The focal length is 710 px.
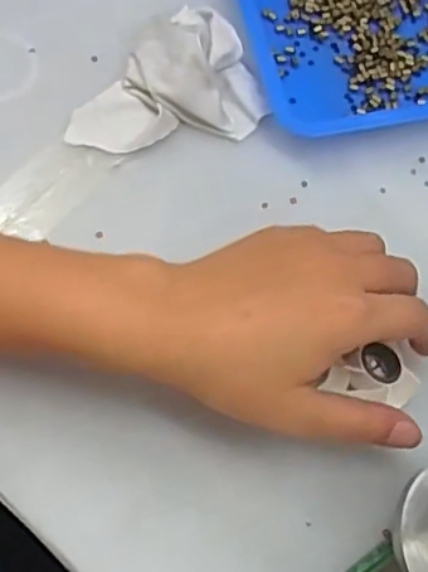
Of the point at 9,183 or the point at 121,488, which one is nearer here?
the point at 121,488

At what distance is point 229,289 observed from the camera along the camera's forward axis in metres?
0.317

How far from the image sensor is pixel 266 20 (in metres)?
0.466

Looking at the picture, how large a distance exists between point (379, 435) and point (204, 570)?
10.3 centimetres

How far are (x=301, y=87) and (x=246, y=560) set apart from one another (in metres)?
0.282

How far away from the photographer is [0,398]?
14.59 inches

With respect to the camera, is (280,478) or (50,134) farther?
(50,134)

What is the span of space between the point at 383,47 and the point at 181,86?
0.144m

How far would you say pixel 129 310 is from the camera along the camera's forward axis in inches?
12.26

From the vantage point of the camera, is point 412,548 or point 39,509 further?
point 39,509

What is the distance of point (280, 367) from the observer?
12.26 inches

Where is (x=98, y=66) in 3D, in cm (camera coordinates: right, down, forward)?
(-7.5, -14.3, 45.7)

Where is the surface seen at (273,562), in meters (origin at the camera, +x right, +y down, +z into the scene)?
(0.029, 0.130, 0.343)

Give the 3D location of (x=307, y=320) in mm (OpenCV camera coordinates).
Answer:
(42, 15, 314)

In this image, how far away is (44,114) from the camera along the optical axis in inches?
17.25

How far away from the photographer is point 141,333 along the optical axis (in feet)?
1.024

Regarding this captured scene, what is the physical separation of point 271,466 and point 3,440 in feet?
0.444

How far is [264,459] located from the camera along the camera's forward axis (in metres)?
0.359

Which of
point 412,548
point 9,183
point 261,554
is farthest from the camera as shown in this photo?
point 9,183

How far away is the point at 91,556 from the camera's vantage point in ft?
1.126

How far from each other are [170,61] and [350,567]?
29.3 centimetres

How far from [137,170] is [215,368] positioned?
16.3 centimetres

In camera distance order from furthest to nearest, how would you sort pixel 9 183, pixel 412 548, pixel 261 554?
1. pixel 9 183
2. pixel 261 554
3. pixel 412 548
